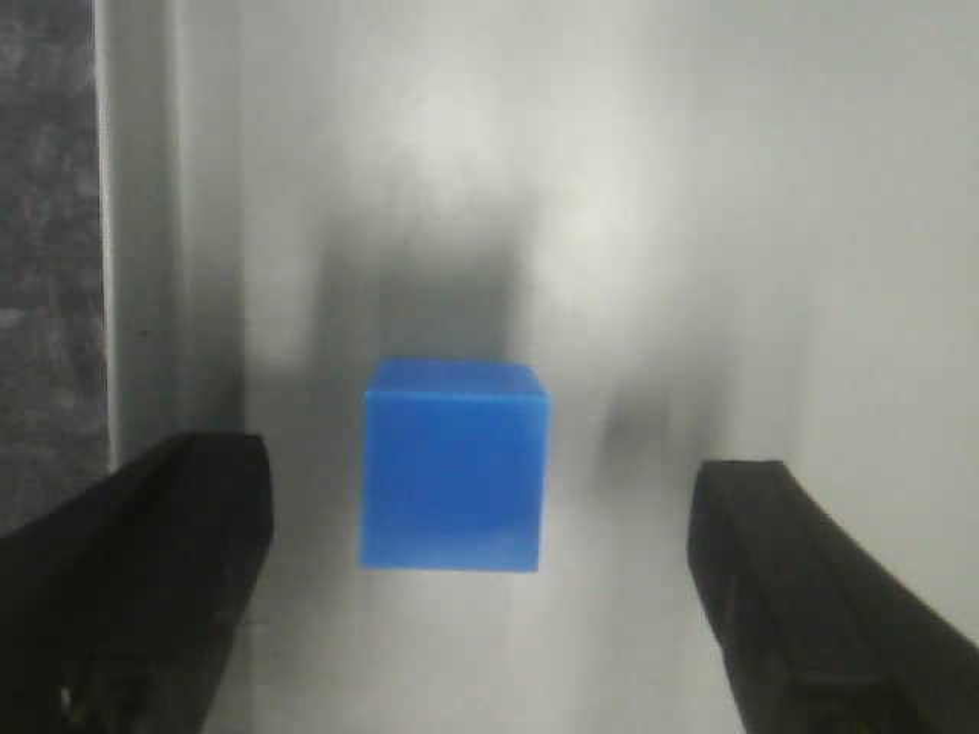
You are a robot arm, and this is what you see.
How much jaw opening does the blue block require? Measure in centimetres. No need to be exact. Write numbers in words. three centimetres
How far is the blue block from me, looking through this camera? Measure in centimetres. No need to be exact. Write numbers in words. fourteen centimetres
